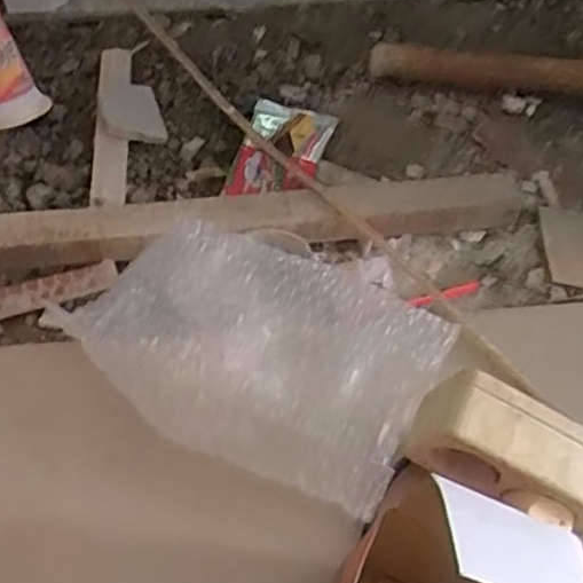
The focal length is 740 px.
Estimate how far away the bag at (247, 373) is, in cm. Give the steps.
Edges: (48, 308), (394, 468)
Actual size ~ 21.5 cm
Size in pixels = sqrt((394 - 48)**2 + (468 - 308)**2) = 381 px
Depth = focal length * actual size / size in pixels = 740 * 21.5 / 381 = 41.8 cm
